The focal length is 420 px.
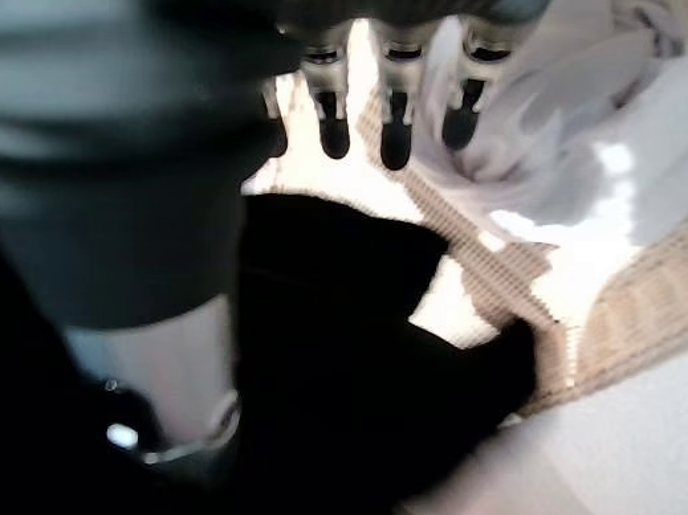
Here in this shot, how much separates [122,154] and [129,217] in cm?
1.0

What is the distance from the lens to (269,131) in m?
0.067

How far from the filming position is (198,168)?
0.061m

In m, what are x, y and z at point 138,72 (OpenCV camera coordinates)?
(-0.024, -0.022, 0.049)

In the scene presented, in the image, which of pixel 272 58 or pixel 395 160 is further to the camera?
pixel 395 160

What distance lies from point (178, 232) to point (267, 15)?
0.115ft

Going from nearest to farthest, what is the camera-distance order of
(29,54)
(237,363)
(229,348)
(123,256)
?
(29,54) < (123,256) < (229,348) < (237,363)

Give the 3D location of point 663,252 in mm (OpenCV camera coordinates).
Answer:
(207, -3, 273)

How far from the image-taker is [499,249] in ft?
1.152

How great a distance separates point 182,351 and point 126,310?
1.8cm

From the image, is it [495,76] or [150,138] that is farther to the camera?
[495,76]

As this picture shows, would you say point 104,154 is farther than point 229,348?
No

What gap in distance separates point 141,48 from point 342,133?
118mm

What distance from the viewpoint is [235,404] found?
0.426 ft

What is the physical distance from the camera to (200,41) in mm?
50

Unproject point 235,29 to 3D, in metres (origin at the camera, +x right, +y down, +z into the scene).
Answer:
(-0.013, -0.028, 0.052)

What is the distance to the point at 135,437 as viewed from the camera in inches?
4.69

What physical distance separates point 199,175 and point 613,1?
232 mm

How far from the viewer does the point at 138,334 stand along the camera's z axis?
0.082m

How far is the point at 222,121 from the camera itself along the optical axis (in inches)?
2.32

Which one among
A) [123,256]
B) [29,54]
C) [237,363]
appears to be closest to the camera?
[29,54]

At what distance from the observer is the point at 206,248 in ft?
0.247

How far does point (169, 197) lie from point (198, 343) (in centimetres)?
4.1
